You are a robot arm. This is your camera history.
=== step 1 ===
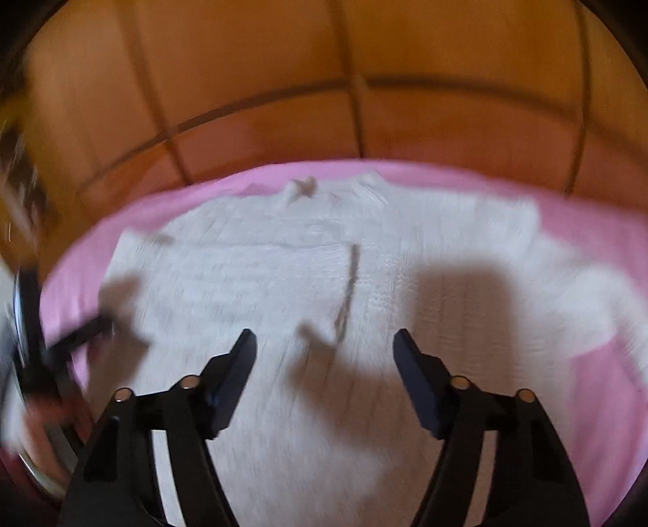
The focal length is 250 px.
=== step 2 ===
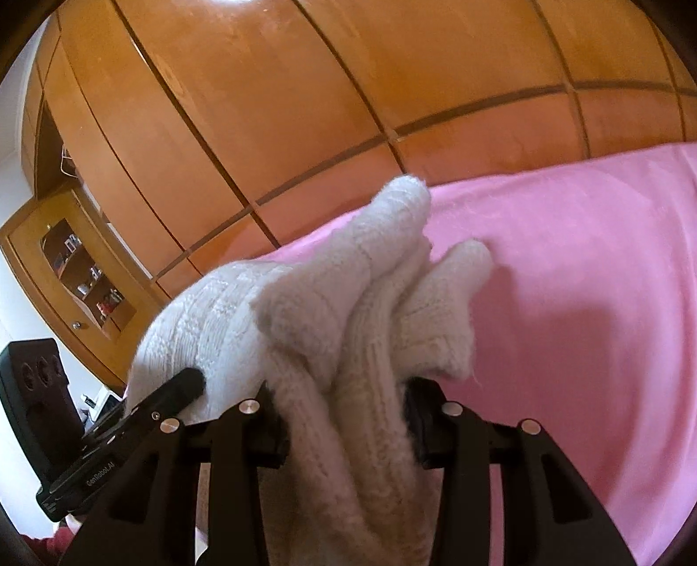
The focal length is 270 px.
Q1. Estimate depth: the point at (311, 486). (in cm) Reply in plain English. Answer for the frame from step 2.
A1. It's 7.4 cm away.

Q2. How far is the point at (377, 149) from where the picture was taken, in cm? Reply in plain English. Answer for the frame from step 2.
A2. It's about 47.1 cm away.

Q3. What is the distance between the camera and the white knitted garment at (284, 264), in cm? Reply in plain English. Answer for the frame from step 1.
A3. Depth: 19.7 cm.

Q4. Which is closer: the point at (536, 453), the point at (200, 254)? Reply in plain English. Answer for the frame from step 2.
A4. It's the point at (536, 453).

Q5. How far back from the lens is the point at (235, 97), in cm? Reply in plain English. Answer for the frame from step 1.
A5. 32.9 cm or so.

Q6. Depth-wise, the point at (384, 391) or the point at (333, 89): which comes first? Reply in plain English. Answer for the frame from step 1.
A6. The point at (384, 391), by the look of it.

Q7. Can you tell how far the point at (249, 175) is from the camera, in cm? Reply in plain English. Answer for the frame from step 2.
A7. Around 57.8 cm.

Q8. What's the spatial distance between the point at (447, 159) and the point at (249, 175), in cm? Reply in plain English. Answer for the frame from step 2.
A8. 43.8 cm or so.

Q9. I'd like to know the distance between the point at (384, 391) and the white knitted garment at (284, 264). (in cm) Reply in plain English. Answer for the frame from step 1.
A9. It's about 12.1 cm.

